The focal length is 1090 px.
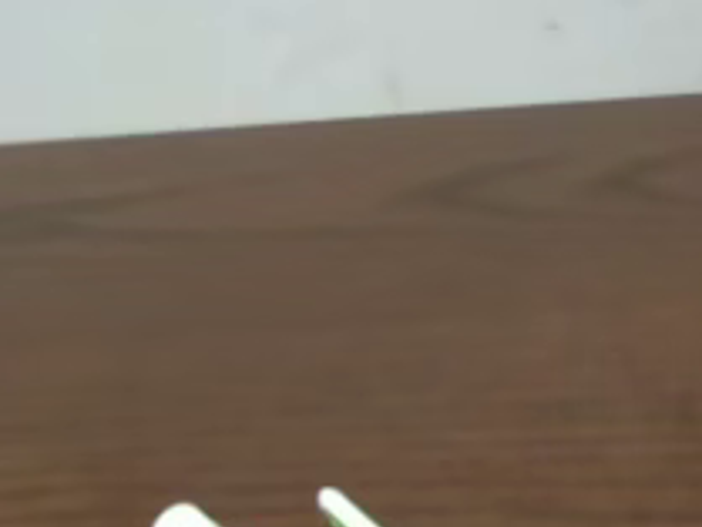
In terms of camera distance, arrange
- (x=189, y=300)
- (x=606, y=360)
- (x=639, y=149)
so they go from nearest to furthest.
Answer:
(x=606, y=360) → (x=189, y=300) → (x=639, y=149)

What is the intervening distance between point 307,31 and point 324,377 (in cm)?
24.7

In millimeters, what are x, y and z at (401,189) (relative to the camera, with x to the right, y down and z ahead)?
(27, -36, 543)

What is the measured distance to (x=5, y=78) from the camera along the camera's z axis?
63.5 cm

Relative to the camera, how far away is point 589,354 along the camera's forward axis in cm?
40.2

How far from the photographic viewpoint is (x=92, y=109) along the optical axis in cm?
63.7

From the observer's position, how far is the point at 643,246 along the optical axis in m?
0.46

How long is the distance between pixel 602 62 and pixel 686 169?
3.84 inches

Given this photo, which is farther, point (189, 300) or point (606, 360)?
point (189, 300)

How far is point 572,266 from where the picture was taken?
1.503 ft

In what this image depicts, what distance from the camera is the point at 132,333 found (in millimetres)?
466

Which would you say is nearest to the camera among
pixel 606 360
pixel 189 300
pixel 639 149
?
pixel 606 360

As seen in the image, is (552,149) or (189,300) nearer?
(189,300)

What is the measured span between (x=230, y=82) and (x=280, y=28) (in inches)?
1.70

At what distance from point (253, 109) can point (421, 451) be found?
0.31 meters

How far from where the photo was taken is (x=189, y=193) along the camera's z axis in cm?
57.0

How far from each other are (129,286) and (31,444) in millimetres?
105

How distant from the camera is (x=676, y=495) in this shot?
332 millimetres

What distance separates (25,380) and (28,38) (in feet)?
0.80

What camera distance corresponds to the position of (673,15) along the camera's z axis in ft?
1.86

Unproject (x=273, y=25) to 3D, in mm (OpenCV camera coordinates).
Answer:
(-38, -126, 600)

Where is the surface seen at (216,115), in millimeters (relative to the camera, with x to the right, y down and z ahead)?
(-71, -81, 631)
